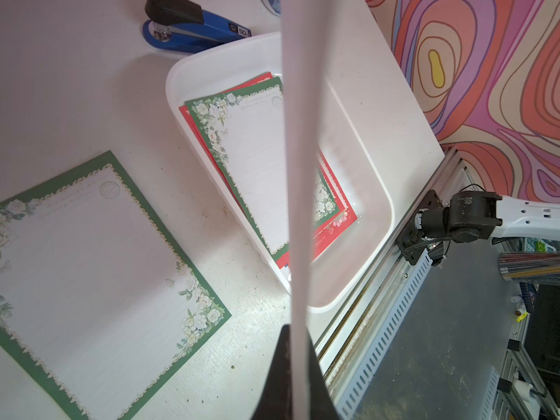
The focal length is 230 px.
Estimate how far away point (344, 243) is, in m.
0.426
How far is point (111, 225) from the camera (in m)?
0.275
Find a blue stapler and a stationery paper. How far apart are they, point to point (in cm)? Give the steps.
Blue stapler: at (182, 28), depth ≈ 32.0 cm
Stationery paper: at (79, 282), depth ≈ 25.4 cm
Offset in the image plane ≈ 31.5 cm
Depth offset = 32.0 − 25.4 = 6.6 cm
Straight-line distance = √(offset in the image plane² + depth offset²) = √(31.5² + 6.6²) = 32.2 cm
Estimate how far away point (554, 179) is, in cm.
59.1
